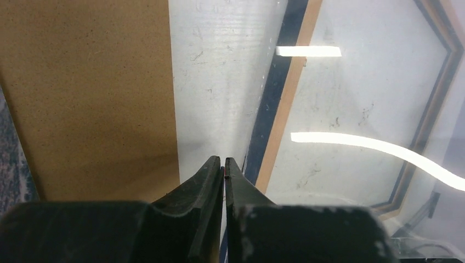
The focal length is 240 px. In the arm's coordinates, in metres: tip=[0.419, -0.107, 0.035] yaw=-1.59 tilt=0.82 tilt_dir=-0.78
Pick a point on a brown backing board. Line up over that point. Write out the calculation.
Brown backing board: pixel (86, 72)
Spot straight below the gripper: (202, 148)
Gap right in the picture ~ -0.064 m
Gap up in the picture ~ 0.056 m
Picture right, in the arm's axes = (cos(yaw), sin(yaw)) = (cos(-1.59), sin(-1.59)) = (-0.019, -1.000)
Picture up, in the arm's axes = (-sin(yaw), cos(yaw)) = (1.000, -0.019)
Move = gap right * picture right + gap up * picture up = -0.064 * (-0.019, -1.000) + 0.056 * (1.000, -0.019) = (0.057, 0.063) m
Goal = tip + move = (0.419, -0.107) + (0.057, 0.063) = (0.476, -0.044) m
Length of the move = sqrt(0.057**2 + 0.063**2) = 0.085 m
Lined up already (within 0.02 m)? 0.085 >= 0.02, so no
